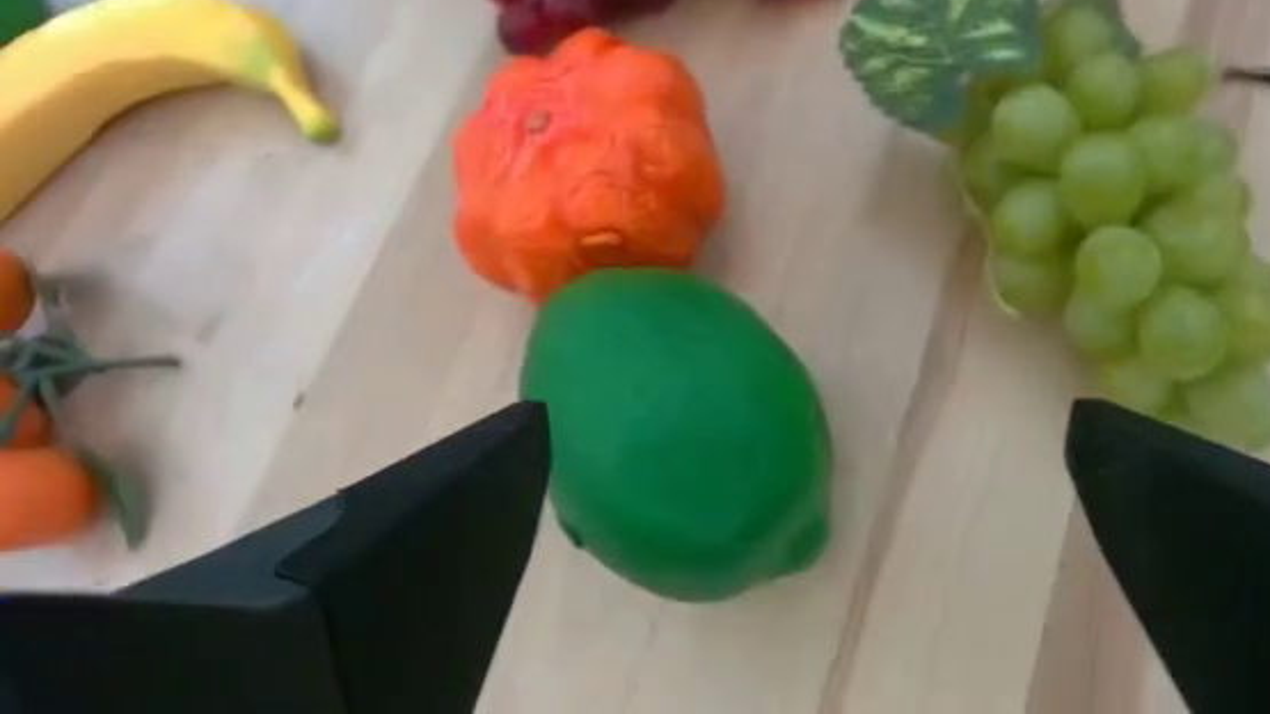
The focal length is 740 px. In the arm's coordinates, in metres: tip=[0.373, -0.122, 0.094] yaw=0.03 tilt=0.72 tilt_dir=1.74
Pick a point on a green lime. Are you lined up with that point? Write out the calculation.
Green lime: pixel (676, 429)
Where the gripper would land if lowered vertically: (817, 488)
Gap right in the image ≈ -0.029 m
Gap up in the image ≈ 0.011 m
Image right, in the arm's axes = (cos(yaw), sin(yaw)) = (cos(0.03), sin(0.03)) = (1.000, 0.030)
Image up, in the arm's axes = (-sin(yaw), cos(yaw)) = (-0.030, 1.000)
Move = gap right · image right + gap up · image up = -0.029 · (1.000, 0.030) + 0.011 · (-0.030, 1.000) = (-0.029, 0.010) m
Goal = tip + move = (0.373, -0.122) + (-0.029, 0.010) = (0.344, -0.112) m
Length of the move = √((-0.029)² + 0.010²) = 0.031 m
Lined up (within 0.02 m)? 0.031 ≥ 0.02, so no
